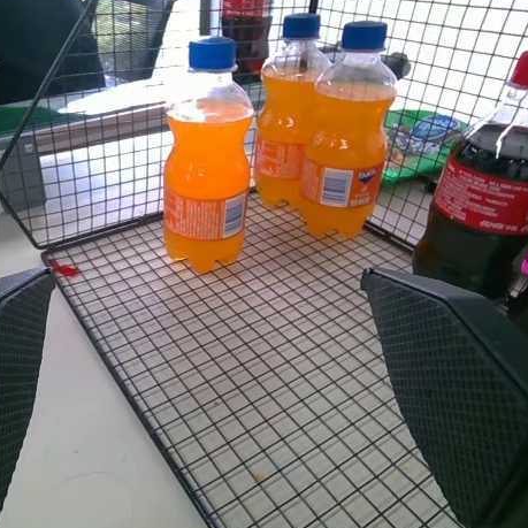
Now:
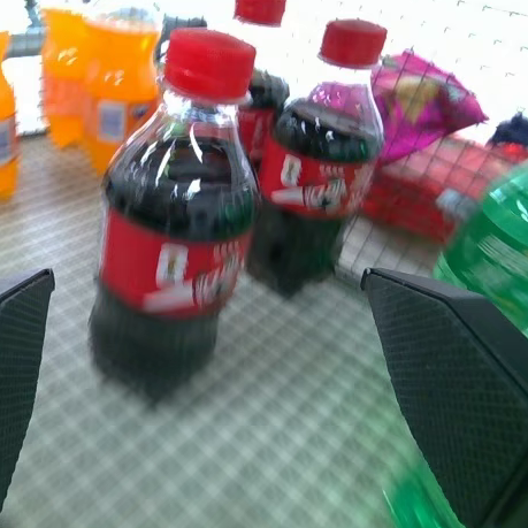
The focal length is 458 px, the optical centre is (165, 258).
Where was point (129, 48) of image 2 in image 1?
[359, 116]
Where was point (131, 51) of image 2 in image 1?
[361, 118]
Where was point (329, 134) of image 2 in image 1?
out of view
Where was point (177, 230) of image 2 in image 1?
hidden
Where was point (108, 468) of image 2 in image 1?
out of view
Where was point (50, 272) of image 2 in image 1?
on the gripper
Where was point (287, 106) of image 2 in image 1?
out of view
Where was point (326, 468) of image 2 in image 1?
out of view
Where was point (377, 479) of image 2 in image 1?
out of view
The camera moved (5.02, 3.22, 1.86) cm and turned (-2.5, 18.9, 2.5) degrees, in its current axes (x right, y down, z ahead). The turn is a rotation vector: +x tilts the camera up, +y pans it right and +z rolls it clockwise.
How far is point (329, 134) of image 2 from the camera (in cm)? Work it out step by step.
Match in image 1: out of view, so can't triangulate
Depth by eye ≈ 23.6 cm
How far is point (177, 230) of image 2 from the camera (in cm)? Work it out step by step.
Match in image 1: hidden, so can't triangulate
Depth by eye ≈ 17.3 cm
